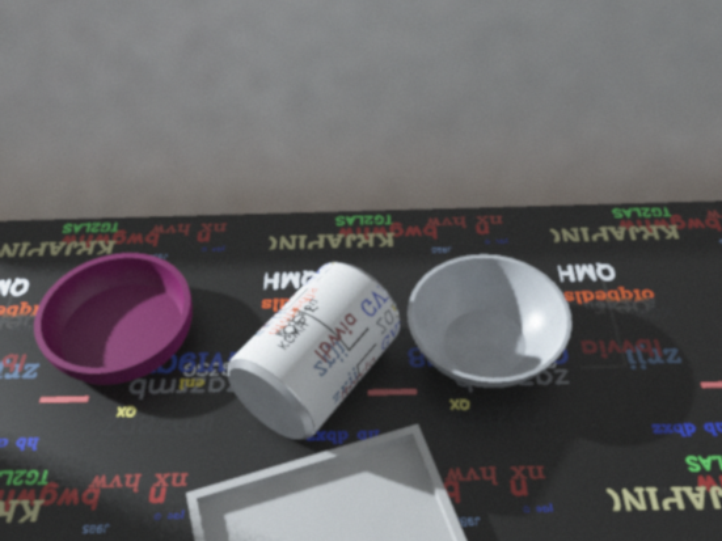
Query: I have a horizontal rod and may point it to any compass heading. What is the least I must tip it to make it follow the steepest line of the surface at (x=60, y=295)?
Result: around 81°
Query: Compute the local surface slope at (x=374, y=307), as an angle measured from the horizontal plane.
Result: around 43°
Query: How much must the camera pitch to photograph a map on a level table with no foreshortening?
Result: around 42°
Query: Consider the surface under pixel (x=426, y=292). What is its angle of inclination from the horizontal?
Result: around 67°
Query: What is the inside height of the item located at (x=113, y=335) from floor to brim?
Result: around 0.025 m
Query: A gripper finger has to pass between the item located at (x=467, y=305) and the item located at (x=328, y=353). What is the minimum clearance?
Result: around 0.006 m
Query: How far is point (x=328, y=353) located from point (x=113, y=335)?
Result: around 0.195 m
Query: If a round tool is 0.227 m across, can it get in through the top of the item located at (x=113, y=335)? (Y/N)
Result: N
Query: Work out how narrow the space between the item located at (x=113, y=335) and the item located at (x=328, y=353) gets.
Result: around 0.060 m
